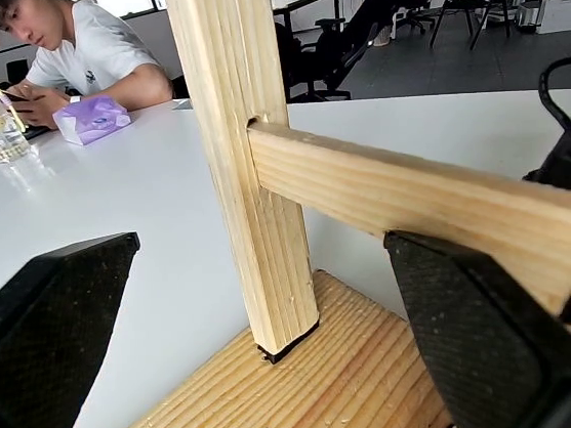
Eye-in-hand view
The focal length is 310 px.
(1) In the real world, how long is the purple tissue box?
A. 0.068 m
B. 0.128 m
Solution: B
